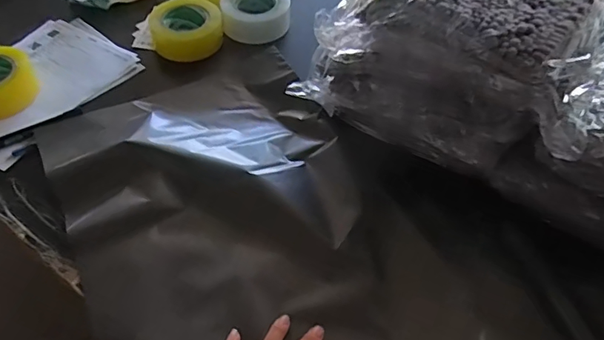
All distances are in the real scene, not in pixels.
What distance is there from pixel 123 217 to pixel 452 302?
16.01 inches

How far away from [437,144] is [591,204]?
185mm

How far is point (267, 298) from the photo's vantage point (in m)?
0.549

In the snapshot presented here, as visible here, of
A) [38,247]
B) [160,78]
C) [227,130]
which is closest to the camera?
[38,247]

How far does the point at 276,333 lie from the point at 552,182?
36.7cm

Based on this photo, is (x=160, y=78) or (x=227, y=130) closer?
(x=227, y=130)

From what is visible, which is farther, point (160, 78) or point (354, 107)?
point (160, 78)

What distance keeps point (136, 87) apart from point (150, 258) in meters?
0.327

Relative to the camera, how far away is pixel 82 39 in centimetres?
81.3

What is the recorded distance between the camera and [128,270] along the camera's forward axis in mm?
560

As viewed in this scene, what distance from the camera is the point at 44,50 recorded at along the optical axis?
80.1 cm

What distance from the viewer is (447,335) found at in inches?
20.25

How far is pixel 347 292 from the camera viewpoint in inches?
21.51

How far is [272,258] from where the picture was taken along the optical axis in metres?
0.579

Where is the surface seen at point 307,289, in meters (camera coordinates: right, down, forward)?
(0.005, 0.137, 0.552)

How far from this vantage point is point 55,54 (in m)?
0.796

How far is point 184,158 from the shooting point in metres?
0.636

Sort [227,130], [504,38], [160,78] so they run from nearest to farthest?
[504,38] < [227,130] < [160,78]

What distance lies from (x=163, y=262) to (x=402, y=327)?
284 millimetres

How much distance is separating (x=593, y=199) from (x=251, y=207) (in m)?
0.400

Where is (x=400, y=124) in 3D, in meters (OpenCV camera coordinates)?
(0.125, -0.058, 0.622)

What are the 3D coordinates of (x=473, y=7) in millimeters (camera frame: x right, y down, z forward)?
(187, -179, 535)

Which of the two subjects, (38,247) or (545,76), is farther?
(38,247)
